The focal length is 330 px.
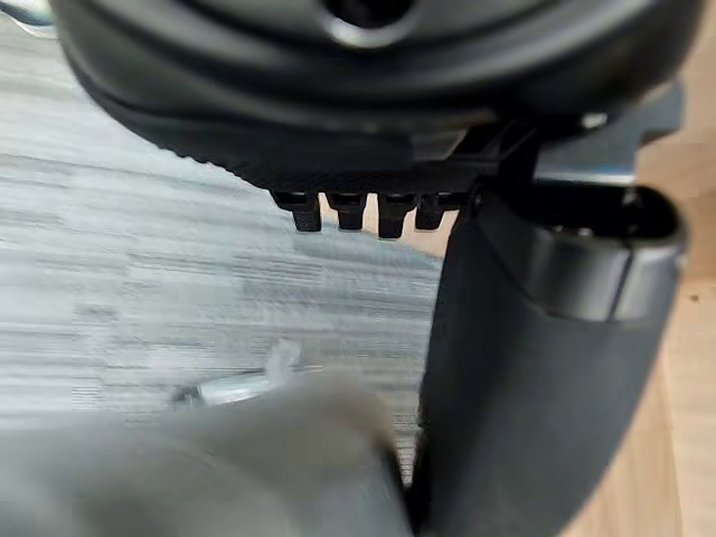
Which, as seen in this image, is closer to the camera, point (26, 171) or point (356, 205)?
point (356, 205)

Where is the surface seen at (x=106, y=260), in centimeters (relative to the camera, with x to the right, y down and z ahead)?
(-38.0, -3.5, 47.7)

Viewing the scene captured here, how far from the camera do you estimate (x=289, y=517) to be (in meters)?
0.070

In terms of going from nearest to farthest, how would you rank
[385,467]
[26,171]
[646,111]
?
[646,111]
[385,467]
[26,171]

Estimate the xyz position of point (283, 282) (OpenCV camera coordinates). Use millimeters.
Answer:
(-145, -4, 544)

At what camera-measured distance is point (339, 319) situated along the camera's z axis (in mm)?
557

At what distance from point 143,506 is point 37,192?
62.2 centimetres

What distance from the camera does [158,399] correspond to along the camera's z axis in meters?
0.457

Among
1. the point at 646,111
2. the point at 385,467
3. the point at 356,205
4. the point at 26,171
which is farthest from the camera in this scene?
the point at 26,171

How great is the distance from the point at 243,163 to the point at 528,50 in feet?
0.167

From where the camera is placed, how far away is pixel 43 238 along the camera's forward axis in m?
0.460

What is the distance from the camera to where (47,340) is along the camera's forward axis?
0.435 m

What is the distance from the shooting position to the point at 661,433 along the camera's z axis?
571 mm

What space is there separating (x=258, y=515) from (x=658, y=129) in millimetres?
98

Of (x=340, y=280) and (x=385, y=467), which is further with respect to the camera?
(x=340, y=280)

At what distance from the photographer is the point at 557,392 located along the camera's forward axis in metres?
0.048

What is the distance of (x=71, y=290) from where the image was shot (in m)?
0.456

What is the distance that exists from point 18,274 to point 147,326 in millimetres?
176

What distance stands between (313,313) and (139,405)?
0.265 m

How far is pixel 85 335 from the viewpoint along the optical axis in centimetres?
44.9

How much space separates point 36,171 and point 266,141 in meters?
0.647

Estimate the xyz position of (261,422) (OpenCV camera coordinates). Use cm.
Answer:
(-3.0, 3.7, 9.1)

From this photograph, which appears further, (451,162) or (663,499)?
(663,499)
